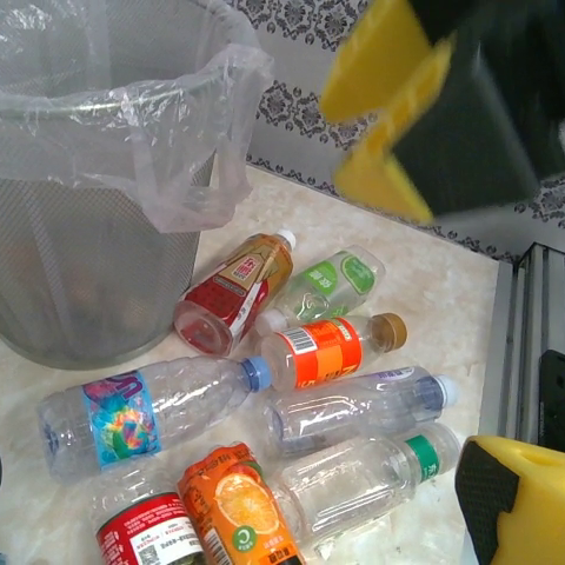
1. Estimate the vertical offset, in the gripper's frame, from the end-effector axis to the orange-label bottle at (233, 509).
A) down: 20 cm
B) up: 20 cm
A)
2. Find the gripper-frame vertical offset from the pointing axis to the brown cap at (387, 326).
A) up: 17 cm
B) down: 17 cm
B)
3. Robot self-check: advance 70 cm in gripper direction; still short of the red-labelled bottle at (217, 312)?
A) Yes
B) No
B)
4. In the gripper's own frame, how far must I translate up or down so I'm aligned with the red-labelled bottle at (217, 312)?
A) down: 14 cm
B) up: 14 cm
A)
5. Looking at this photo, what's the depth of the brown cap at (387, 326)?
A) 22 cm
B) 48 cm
B)
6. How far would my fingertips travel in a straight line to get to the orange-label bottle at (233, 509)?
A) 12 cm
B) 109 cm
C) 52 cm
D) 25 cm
D)
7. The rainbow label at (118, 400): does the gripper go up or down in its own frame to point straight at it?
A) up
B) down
B)
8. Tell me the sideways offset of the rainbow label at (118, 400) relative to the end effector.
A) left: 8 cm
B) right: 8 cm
A)
